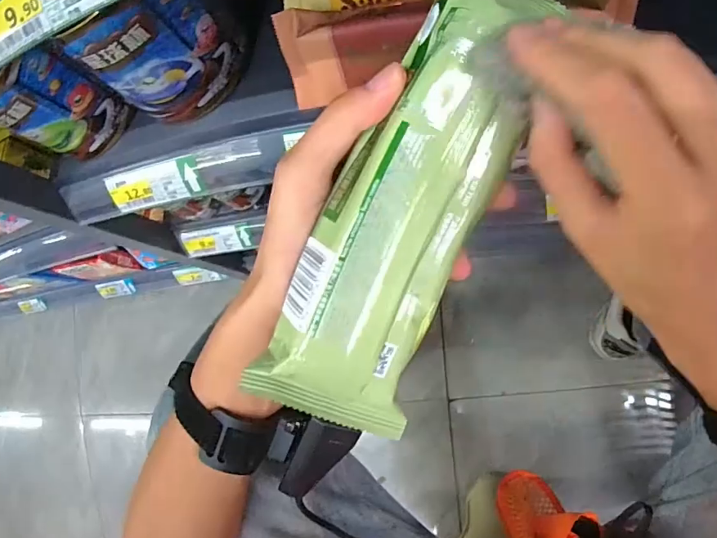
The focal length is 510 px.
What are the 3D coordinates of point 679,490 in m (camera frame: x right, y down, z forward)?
(0.239, 0.168, 0.298)

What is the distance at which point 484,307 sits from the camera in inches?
29.77

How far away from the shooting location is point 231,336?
8.97 inches

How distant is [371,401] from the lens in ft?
0.672

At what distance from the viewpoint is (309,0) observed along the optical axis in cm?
27.9

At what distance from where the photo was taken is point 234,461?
0.247 m

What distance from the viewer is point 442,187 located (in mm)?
184

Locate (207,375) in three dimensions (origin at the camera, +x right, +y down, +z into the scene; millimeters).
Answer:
(-77, 50, 240)

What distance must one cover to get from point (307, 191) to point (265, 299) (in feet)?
0.162

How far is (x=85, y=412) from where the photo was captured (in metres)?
0.914

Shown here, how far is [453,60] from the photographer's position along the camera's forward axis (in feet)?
0.574

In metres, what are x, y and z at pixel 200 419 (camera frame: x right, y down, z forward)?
(-0.084, 0.073, 0.243)

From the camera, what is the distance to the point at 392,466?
30.01 inches
